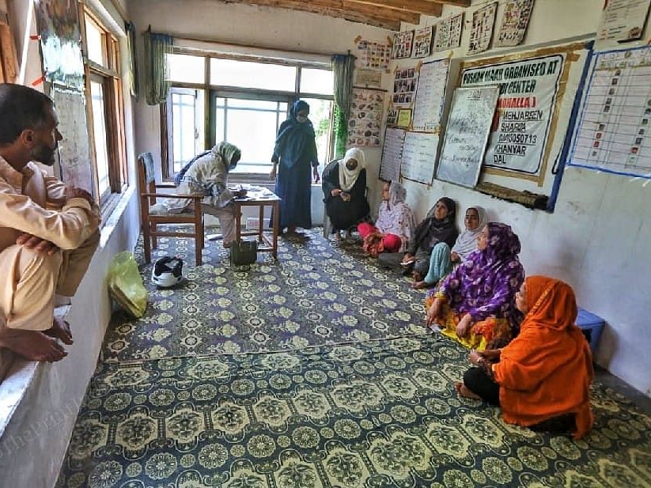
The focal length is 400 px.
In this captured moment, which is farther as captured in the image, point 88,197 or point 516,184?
point 516,184

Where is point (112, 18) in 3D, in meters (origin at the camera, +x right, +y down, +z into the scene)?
(-1.59, -1.68, 2.96)

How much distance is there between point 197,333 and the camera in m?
2.47

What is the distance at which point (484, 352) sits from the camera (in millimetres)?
2105

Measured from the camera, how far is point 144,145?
4.29 meters

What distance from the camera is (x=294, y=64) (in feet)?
15.2

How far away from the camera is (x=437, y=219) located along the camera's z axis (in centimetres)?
375

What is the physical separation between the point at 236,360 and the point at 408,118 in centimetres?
339

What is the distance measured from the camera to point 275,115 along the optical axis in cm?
477

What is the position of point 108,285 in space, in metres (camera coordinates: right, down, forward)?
(-1.37, 0.26, 2.51)

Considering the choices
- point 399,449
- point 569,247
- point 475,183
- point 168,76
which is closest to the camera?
point 399,449

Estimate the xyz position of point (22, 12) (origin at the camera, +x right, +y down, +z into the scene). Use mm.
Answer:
(-1051, -804, 1364)

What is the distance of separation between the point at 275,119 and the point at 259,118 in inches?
7.8

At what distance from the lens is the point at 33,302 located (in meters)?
1.14

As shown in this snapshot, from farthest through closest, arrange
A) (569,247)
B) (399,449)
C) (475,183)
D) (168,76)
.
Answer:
(168,76) > (475,183) > (569,247) > (399,449)

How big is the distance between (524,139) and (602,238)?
3.17 ft

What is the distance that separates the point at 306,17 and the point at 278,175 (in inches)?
68.7

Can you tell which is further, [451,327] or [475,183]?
[475,183]

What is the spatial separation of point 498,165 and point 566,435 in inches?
83.0

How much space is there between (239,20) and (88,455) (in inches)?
163

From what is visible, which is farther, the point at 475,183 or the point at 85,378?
the point at 475,183

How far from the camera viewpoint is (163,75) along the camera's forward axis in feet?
13.3

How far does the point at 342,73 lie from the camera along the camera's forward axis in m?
4.64
